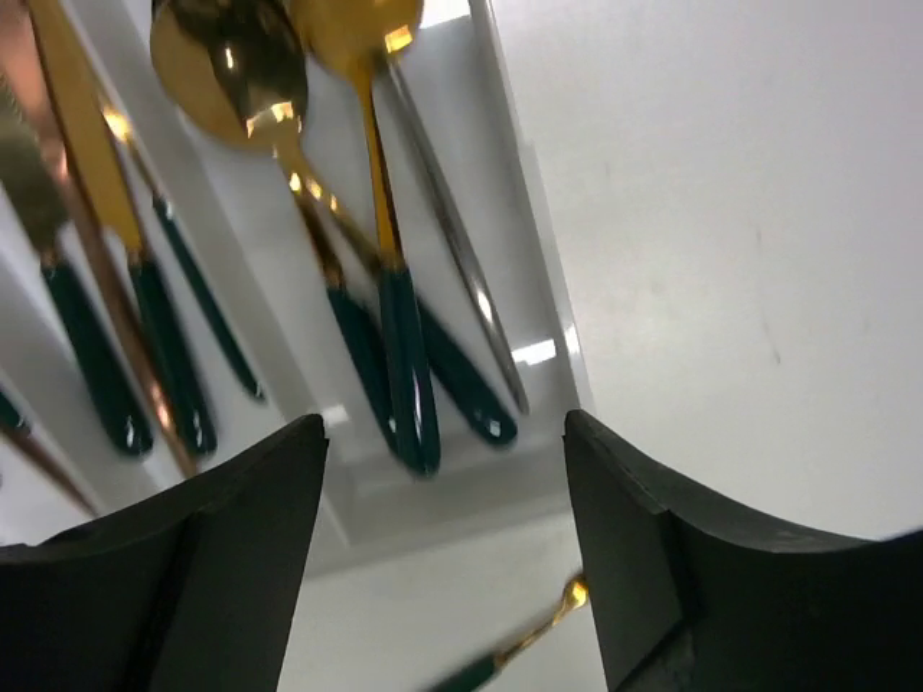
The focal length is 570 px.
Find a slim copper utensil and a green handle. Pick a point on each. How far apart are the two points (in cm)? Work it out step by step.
Slim copper utensil: pixel (68, 165), depth ≈ 18.1 cm
Green handle: pixel (206, 302), depth ≈ 20.0 cm
Offset in the image plane ≈ 5.6 cm
Depth offset = 20.0 − 18.1 = 1.9 cm
Straight-line distance = √(offset in the image plane² + depth offset²) = √(5.6² + 1.9²) = 5.9 cm
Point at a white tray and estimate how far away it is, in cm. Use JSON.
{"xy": [228, 195], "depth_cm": 19.1}
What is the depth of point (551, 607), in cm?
30.3
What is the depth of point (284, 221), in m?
0.20
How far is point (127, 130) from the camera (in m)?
0.18
